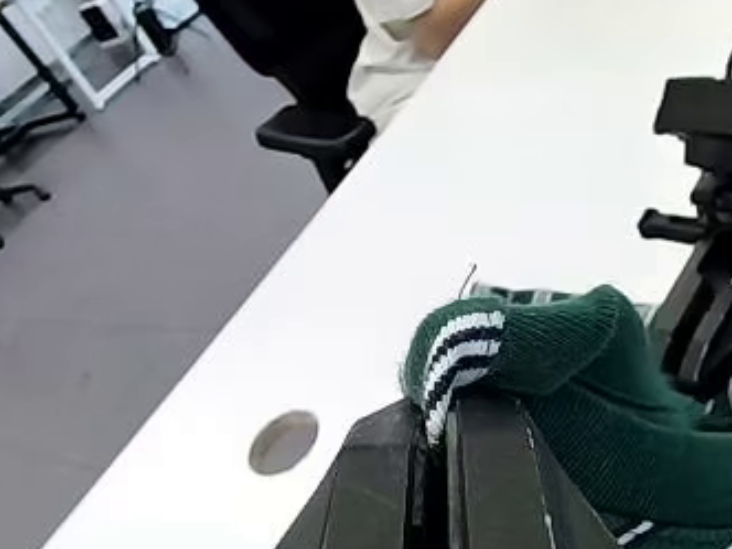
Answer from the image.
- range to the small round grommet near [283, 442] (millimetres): 422
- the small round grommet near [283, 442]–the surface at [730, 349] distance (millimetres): 276
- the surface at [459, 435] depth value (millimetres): 74
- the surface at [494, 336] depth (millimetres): 84
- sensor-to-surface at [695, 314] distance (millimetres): 251
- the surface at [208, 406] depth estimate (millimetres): 480
